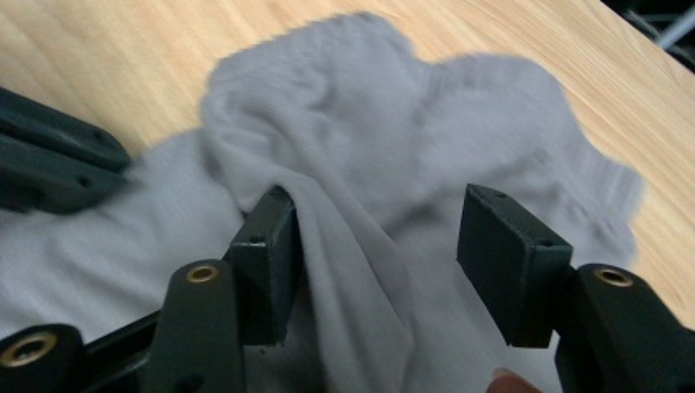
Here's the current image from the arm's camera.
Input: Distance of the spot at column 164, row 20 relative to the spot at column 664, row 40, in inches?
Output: 69.4 inches
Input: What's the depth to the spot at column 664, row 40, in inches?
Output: 51.3 inches
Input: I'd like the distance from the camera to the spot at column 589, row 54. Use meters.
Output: 0.241 meters
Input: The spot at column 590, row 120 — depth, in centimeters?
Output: 20.8 centimeters
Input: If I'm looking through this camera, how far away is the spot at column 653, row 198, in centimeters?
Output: 18.9 centimeters
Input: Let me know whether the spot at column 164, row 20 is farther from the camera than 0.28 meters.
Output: no
